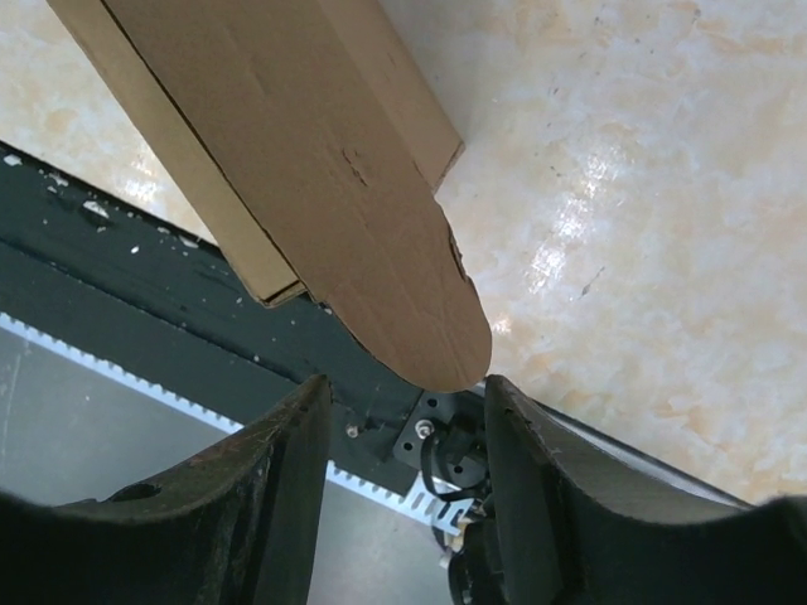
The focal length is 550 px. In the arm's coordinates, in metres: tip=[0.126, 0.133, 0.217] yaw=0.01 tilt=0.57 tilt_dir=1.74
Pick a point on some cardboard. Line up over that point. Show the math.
Cardboard: pixel (294, 126)
Going straight down, the gripper lands at: (446, 239)
Gap right in the image ~ -0.025 m
Gap up in the image ~ 0.065 m
Image right, in the arm's axes = (cos(yaw), sin(yaw)) = (cos(0.01), sin(0.01)) = (1.000, 0.010)
Image up, in the arm's axes = (-sin(yaw), cos(yaw)) = (-0.010, 1.000)
Move = gap right * image right + gap up * image up = -0.025 * (1.000, 0.010) + 0.065 * (-0.010, 1.000) = (-0.026, 0.065) m
Target = tip + move = (0.126, 0.133) + (-0.026, 0.065) = (0.100, 0.198) m
Length of the move = sqrt((-0.026)**2 + 0.065**2) = 0.070 m
Lined up before moving (within 0.02 m)? 0.070 >= 0.02, so no
